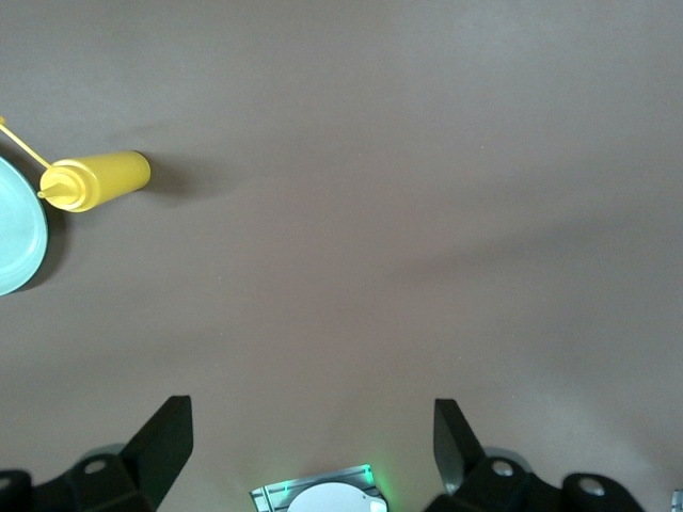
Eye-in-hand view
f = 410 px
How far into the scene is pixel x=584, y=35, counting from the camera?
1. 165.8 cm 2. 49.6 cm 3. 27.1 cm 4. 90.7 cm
2. 49.6 cm
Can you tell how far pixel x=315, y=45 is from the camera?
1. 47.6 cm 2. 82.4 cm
1. 47.6 cm
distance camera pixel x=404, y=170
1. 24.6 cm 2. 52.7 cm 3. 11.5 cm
2. 52.7 cm
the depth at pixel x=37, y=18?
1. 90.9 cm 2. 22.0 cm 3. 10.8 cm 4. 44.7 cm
4. 44.7 cm
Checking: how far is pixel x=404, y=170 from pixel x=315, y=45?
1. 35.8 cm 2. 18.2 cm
2. 18.2 cm
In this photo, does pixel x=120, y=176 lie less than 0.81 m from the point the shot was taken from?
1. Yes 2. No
1. Yes
